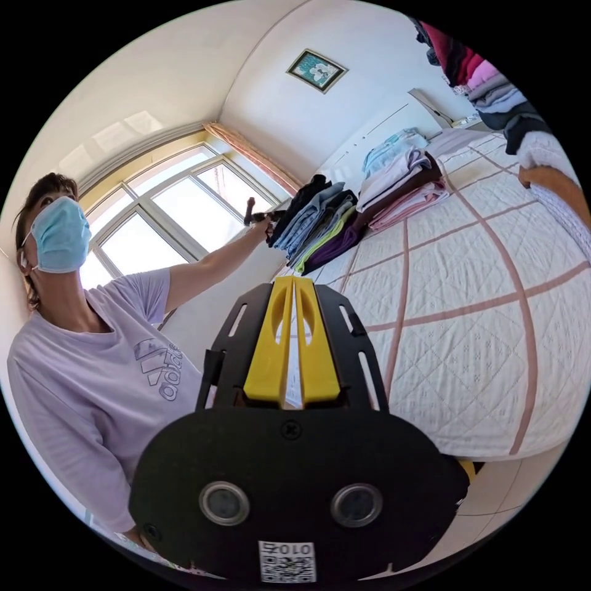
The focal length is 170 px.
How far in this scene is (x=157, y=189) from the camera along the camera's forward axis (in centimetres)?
139.2

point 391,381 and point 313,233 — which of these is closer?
point 391,381

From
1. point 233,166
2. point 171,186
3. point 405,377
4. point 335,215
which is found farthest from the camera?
point 233,166

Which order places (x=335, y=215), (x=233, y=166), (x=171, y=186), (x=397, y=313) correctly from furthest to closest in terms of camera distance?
(x=233, y=166)
(x=171, y=186)
(x=335, y=215)
(x=397, y=313)

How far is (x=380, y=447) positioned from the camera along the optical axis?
3.8 centimetres

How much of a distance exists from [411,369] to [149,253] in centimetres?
207.2

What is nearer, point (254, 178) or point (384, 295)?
point (384, 295)

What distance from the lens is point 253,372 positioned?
0.218ft

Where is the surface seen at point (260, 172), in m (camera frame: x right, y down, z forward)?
(-0.473, -1.806, 1.998)

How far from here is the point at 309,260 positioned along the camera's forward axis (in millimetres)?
814

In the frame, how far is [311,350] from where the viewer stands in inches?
2.94

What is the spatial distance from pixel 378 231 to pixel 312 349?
0.630 metres

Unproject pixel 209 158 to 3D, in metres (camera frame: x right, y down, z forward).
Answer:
(-1.231, -2.075, 1.804)

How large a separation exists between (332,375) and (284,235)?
0.764 meters

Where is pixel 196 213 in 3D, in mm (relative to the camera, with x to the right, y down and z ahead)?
(-1126, -1004, 1639)

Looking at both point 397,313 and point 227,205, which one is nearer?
point 397,313

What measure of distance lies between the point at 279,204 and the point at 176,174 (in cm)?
145.8

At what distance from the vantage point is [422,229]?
0.348m

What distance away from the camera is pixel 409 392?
0.568 feet

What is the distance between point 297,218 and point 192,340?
1.276 meters

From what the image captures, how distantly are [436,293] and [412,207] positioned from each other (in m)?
0.370

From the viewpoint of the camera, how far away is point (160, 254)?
1.399 meters

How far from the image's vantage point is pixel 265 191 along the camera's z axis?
2.147 metres
